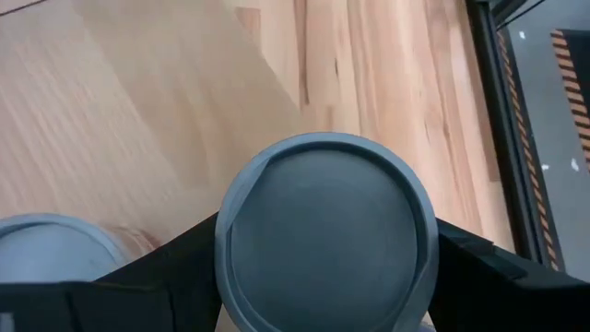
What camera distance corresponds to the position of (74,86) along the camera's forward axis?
16.6 cm

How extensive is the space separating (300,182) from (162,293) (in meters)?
0.051

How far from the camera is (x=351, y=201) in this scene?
0.312 feet

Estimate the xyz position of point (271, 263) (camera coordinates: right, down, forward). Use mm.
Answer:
(-7, 29, 92)

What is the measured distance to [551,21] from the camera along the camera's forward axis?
172.7cm

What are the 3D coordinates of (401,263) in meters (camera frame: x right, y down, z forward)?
(0.032, 0.029, 0.089)

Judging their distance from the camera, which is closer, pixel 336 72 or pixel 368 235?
pixel 368 235

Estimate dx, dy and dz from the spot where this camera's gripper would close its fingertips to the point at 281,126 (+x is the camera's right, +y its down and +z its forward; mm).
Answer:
(-18, -43, 72)

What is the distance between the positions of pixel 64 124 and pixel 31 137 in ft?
0.054

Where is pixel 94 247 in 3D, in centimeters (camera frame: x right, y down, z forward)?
(-7.0, 2.8, 10.4)

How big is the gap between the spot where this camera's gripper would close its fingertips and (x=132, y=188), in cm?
10.9

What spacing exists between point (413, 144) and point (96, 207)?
12.95 inches

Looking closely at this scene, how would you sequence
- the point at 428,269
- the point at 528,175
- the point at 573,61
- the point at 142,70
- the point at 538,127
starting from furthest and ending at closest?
the point at 573,61, the point at 538,127, the point at 528,175, the point at 142,70, the point at 428,269

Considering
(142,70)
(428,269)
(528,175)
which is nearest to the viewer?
(428,269)

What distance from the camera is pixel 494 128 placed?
0.385 m

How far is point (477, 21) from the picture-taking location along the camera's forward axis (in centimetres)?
41.8

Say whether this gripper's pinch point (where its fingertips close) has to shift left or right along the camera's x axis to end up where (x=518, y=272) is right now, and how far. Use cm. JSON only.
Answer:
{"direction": "right", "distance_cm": 3.6}

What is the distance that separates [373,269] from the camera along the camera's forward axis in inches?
3.59

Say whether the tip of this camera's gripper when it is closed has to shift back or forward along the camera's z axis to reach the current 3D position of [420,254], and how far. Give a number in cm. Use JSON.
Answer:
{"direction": "back", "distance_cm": 2.0}

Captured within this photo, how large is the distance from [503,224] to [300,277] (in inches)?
14.69

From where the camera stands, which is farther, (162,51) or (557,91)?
(557,91)

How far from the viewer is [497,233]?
1.174 ft

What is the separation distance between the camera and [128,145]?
0.538 feet

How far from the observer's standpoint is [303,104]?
13.73 inches

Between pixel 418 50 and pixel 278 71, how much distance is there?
7.59 inches

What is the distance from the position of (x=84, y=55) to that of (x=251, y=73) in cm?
9.5

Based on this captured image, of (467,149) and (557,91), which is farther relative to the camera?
(557,91)
